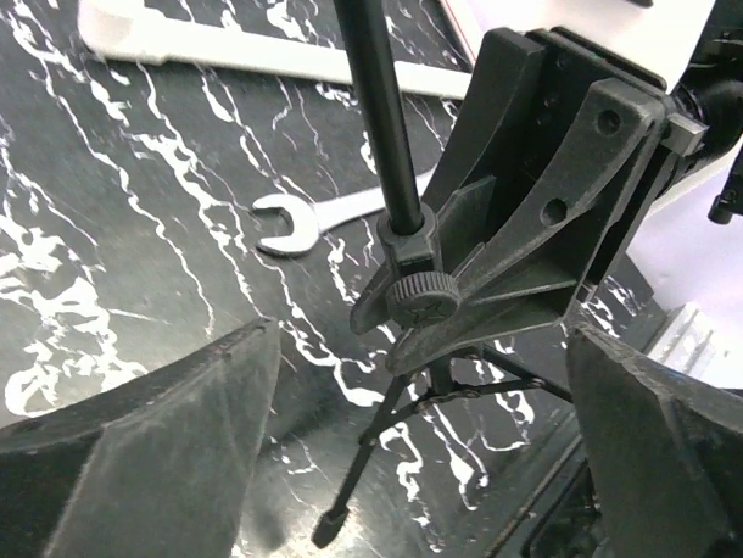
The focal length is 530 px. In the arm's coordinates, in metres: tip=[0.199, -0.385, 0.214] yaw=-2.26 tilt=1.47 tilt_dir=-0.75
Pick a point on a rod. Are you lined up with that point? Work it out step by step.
Rod: at (386, 137)
Where the gripper would land if lowered vertically: (237, 468)
Error right in the picture ≈ -0.030 m, ignoring height (the point only appears right of the landing spot because of the viewpoint)
Error up in the picture ≈ 0.031 m
Picture right, in the arm's axes = (cos(yaw), sin(yaw)) = (cos(-2.26), sin(-2.26)) = (-0.636, -0.772)
Picture up, in the arm's axes = (-sin(yaw), cos(yaw)) = (0.772, -0.636)
Move = error right · picture right + error up · picture up = -0.030 · (-0.636, -0.772) + 0.031 · (0.772, -0.636) = (0.043, 0.003) m
Goal = tip + move = (0.199, -0.385) + (0.043, 0.003) = (0.242, -0.382) m
Distance to move = √(0.043² + 0.003²) = 0.043 m
Lined up (within 0.02 m)? 0.043 ≥ 0.02, so no
